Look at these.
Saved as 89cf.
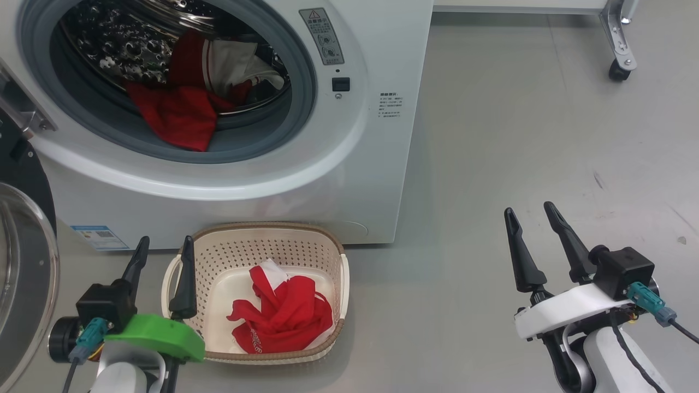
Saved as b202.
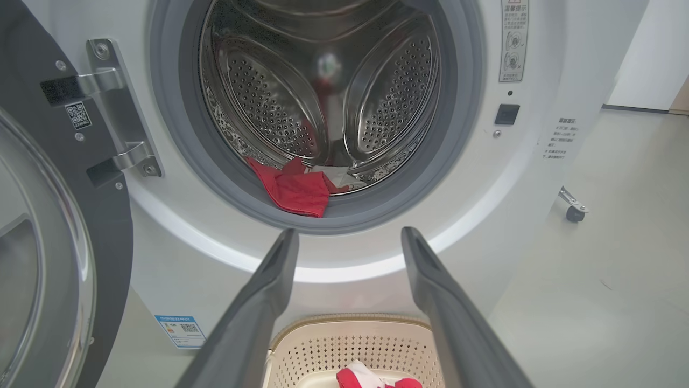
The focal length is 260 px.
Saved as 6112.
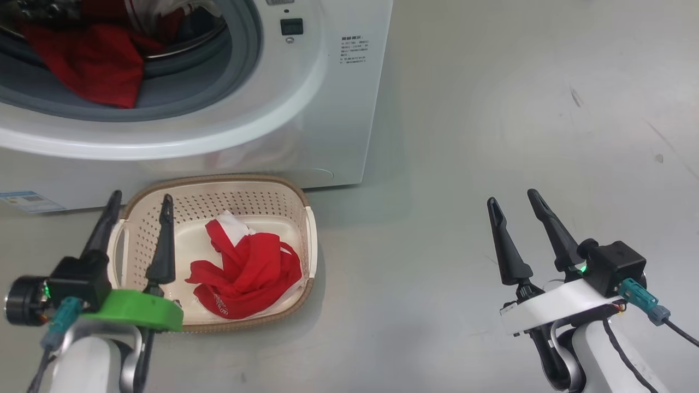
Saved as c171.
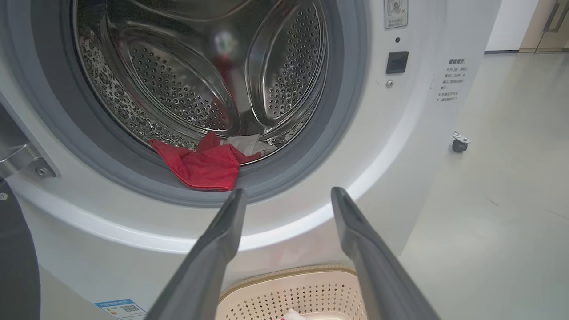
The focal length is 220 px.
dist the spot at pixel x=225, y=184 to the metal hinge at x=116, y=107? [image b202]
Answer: about 11.9 cm
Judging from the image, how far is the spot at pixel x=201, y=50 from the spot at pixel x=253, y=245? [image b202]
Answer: about 22.4 cm
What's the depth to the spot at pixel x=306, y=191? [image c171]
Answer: about 27.7 cm
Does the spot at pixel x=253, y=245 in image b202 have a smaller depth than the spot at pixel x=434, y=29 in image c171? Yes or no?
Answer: no
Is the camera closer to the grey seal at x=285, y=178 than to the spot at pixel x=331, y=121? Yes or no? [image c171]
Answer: no
